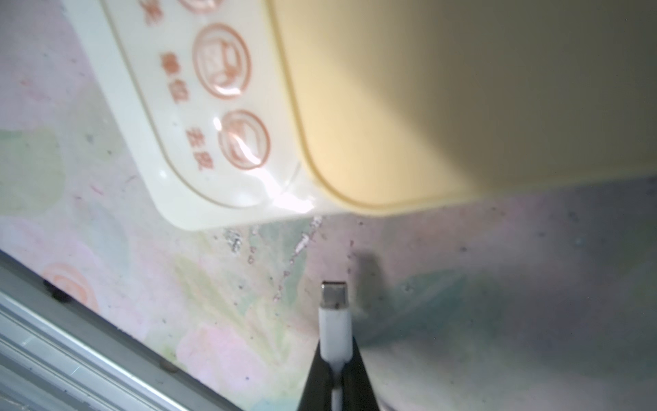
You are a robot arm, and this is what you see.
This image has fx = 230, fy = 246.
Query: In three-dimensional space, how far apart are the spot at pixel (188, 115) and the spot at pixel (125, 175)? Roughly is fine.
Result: around 4 centimeters
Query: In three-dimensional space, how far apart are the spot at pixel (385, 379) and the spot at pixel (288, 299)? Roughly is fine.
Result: around 6 centimeters
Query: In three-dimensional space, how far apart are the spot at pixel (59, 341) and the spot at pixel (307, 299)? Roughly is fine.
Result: around 16 centimeters
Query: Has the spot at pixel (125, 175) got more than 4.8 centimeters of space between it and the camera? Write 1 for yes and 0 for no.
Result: 1
